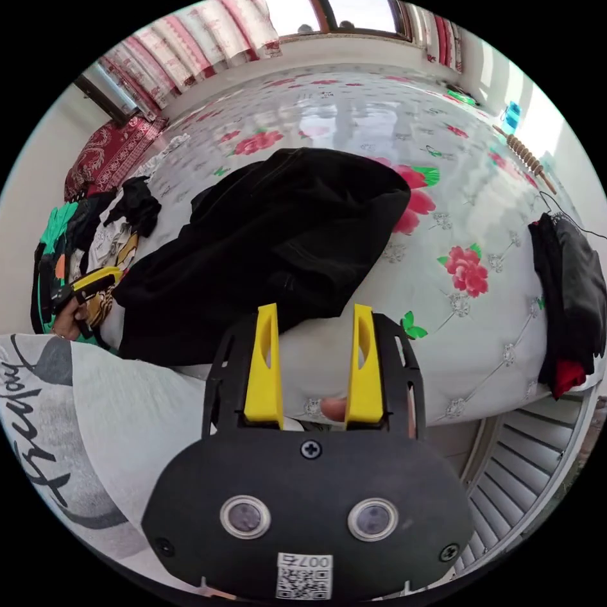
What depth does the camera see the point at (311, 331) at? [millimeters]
About 229 millimeters.

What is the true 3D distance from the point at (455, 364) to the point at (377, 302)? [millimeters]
138 millimeters

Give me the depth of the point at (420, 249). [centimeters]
Roughly 22.6 centimeters from the viewpoint.

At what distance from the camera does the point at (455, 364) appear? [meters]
0.178 meters or so.

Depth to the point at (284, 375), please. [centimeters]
Around 22.4 centimeters.

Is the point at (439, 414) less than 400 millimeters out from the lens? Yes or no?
Yes.

